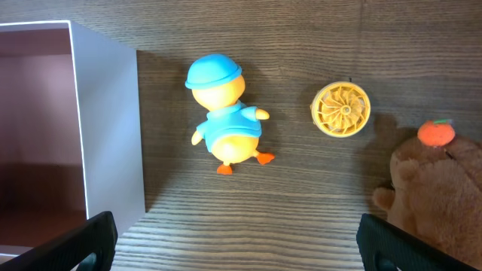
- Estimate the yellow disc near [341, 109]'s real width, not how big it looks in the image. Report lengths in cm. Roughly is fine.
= 5
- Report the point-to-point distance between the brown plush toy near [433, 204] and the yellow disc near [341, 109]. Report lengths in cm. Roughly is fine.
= 10
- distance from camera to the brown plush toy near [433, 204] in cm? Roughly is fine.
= 18
